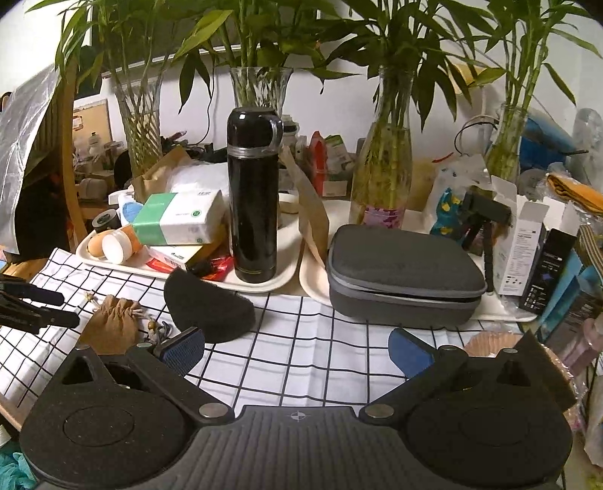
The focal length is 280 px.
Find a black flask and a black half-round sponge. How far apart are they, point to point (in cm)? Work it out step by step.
Black flask: at (254, 131), depth ≈ 28.3 cm
Black half-round sponge: at (225, 315), depth ≈ 31.7 cm
Gap across the image ≈ 20.7 cm
Depth gap = 31.7 - 28.3 = 3.4 cm
Total distance = √(gap across the image² + depth gap²) = √(20.7² + 3.4²) = 21.0 cm
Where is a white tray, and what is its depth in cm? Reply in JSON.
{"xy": [312, 276], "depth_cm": 41.7}
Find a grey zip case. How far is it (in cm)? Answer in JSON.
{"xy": [409, 279], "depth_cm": 31.3}
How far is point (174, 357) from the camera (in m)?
0.092
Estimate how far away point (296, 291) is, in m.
0.405
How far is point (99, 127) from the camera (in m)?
0.974
